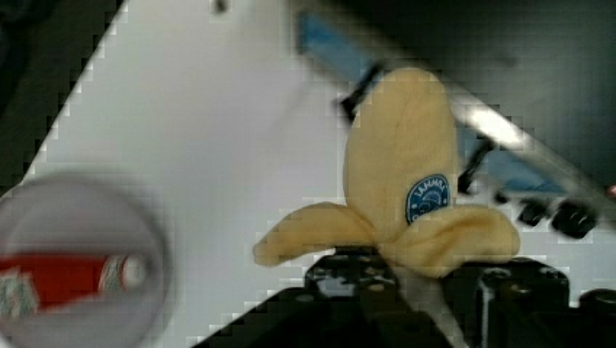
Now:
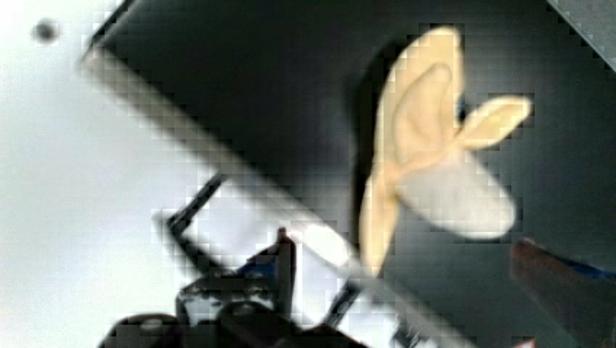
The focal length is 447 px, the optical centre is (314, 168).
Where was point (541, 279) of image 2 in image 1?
on the gripper
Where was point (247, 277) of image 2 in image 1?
on the gripper
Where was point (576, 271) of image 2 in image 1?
on the gripper
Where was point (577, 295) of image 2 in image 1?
on the gripper
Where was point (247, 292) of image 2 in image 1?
on the gripper
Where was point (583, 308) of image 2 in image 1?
on the gripper
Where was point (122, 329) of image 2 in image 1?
on the gripper
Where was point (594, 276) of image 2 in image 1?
on the gripper
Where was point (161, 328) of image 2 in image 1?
on the gripper
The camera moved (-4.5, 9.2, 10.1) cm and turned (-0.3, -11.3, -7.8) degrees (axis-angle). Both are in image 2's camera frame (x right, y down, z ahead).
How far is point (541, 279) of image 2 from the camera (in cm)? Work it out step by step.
Same point in image 1: it moves with the camera, so can't triangulate
Estimated depth ≈ 14.8 cm
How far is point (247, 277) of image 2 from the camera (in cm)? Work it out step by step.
Same point in image 1: it moves with the camera, so can't triangulate
Estimated depth ≈ 12.1 cm
